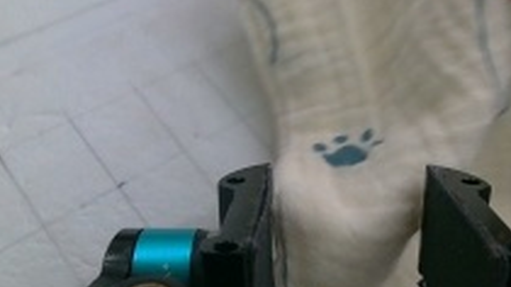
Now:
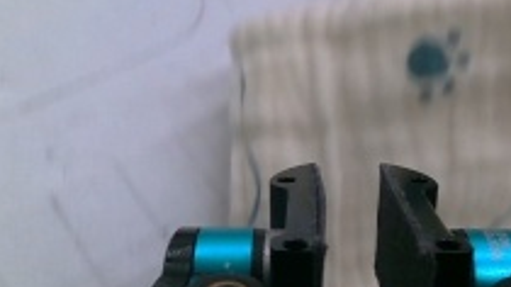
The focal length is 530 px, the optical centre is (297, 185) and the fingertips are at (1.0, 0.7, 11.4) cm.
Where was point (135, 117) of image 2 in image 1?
[89, 68]
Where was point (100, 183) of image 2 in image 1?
[52, 135]
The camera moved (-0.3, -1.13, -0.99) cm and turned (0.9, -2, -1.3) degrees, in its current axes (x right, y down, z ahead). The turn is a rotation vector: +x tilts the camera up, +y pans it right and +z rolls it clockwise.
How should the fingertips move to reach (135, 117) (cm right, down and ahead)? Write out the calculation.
Same point in image 1: (89, 68)
Lens distortion: small
Without the rotation = (89, 68) rotated by (-0.9, 2, 1.3) degrees = (113, 74)
Shift in y = 74 - 117 = -43 px
Pixels from centre = 74 - 185 = -111 px
Depth = (focal length × move down - pixels from centre × move ahead) / shift = (530 × (-1.13) - (-111) × (-0.99)) / (-43) = (-598.9 - 109.89) / (-43) = -708.79 / (-43) = 16.5 cm
Right of the camera = (x - centre x) × depth / focal length = (135 - 297) × 16.5 / 530 = -5.0 cm
Down from the camera = (y - centre y) × depth / focal length = (117 - 185) × 16.5 / 530 = -2.1 cm
From the fingertips = (right, down, depth) - fingertips = (-5.0, -2.1, 16.5) - (1.0, 0.7, 11.4) = (-6.0, -2.8, 5.1) cm
Between the fingers? no
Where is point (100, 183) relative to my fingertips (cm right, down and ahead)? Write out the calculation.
Same point in image 1: (52, 135)
Lens distortion: small
Without the rotation = (52, 135) rotated by (-0.9, 2, 1.3) degrees = (76, 139)
Shift in y = 139 - 183 = -44 px
Pixels from centre = 139 - 185 = -46 px
Depth = (focal length × move down - pixels from centre × move ahead) / shift = (530 × (-1.13) - (-46) × (-0.99)) / (-44) = (-598.9 - 45.54) / (-44) = -644.44 / (-44) = 14.6 cm
Right of the camera = (x - centre x) × depth / focal length = (100 - 297) × 14.6 / 530 = -5.4 cm
Down from the camera = (y - centre y) × depth / focal length = (183 - 185) × 14.6 / 530 = -0.1 cm
From the fingertips = (right, down, depth) - fingertips = (-5.4, -0.1, 14.6) - (1.0, 0.7, 11.4) = (-6.4, -0.8, 3.2) cm
Between the fingers? no
